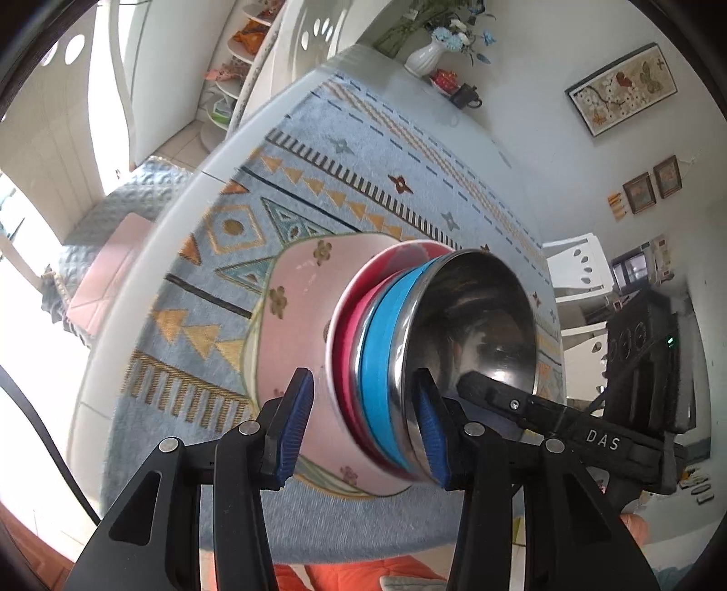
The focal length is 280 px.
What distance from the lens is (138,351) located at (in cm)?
14.1

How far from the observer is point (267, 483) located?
6.4cm

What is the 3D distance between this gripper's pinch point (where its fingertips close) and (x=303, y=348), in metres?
0.045

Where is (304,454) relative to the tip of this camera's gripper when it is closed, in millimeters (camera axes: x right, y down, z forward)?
(-32, 52, 11)

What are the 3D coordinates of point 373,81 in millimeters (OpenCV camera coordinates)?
(30, -499, 482)

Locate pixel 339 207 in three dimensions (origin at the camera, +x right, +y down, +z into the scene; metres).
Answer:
(-0.022, -0.102, 0.284)

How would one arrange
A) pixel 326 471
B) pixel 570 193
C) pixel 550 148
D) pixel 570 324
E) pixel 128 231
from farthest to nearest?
pixel 570 324, pixel 570 193, pixel 550 148, pixel 128 231, pixel 326 471

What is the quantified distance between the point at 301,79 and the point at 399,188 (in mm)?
259

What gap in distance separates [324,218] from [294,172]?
0.064 meters

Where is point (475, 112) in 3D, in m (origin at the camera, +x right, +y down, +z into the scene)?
(0.471, -0.775, 0.871)

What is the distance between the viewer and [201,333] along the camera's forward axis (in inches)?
6.75

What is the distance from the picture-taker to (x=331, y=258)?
0.635 ft

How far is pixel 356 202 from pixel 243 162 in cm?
13.2

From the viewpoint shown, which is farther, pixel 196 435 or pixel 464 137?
pixel 464 137

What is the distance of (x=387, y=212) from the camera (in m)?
0.327

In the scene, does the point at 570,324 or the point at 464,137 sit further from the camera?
the point at 570,324

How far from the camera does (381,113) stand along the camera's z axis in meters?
0.430

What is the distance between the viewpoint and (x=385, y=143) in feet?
1.280

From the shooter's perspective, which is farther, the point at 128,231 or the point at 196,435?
the point at 128,231

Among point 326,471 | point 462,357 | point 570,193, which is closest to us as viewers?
point 326,471

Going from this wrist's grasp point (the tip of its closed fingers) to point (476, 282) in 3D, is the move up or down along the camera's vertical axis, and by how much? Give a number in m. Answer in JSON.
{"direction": "up", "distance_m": 0.047}

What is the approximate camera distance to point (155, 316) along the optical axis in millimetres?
155

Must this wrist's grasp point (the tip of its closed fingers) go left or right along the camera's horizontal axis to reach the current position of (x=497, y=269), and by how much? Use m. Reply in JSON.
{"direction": "right", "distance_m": 0.076}

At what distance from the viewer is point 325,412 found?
15.4 cm

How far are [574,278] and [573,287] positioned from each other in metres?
0.053

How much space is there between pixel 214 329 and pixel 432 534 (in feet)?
0.935

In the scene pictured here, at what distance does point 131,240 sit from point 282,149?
37.3cm
